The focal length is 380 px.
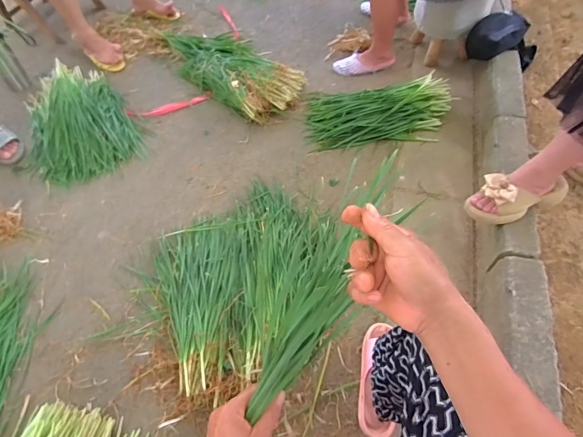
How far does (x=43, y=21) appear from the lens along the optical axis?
1614 millimetres

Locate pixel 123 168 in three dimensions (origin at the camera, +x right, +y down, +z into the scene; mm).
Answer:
(-536, -160, 1216)

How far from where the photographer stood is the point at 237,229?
1.062 meters

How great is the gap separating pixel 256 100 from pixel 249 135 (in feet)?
0.425

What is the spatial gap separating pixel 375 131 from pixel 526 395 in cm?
105.1

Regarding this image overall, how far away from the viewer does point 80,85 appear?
136.0 cm

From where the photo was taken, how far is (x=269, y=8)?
1.760 metres

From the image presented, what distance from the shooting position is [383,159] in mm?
1234

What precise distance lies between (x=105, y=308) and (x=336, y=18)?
4.967 feet

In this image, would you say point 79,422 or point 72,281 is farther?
point 72,281

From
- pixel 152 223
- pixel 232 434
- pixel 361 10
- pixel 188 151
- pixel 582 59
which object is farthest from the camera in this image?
pixel 361 10

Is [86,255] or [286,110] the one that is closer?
[86,255]

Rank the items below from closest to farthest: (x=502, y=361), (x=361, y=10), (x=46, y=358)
1. (x=502, y=361)
2. (x=46, y=358)
3. (x=361, y=10)

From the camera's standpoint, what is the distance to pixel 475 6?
1.323 m

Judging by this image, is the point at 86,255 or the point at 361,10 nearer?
the point at 86,255

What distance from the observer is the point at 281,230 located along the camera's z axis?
40.87 inches

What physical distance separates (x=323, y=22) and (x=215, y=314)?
1402mm

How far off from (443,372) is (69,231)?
106.5 centimetres

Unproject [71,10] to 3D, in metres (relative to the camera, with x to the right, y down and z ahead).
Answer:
(-0.815, -0.769, 1.414)

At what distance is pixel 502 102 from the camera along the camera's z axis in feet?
3.932

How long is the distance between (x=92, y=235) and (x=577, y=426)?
125.1 cm

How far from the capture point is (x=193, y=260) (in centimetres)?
100.4

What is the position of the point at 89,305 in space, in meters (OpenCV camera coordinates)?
(-0.503, 0.216, 0.952)
